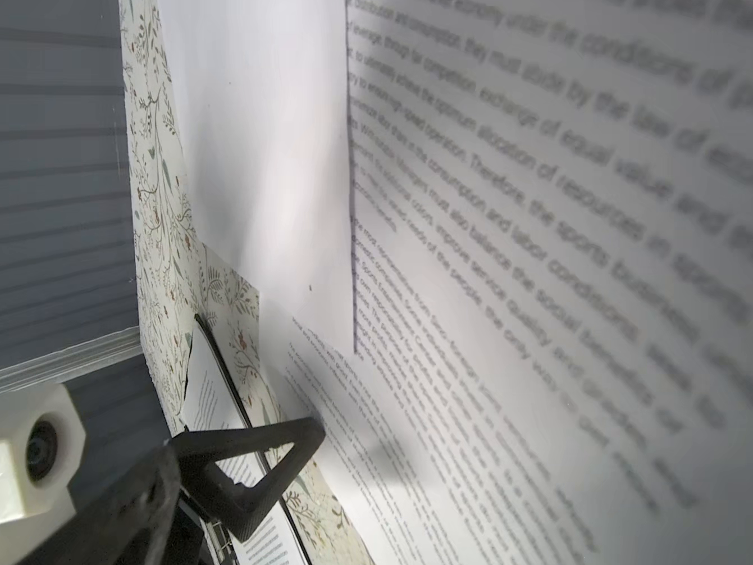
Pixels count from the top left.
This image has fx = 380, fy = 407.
Relative to the page seen at 624,405, is the camera's pointing error a leftward one? yes
To slide the page seen at 624,405 toward the centre of the photo, which side of it should you push on, left or right? right
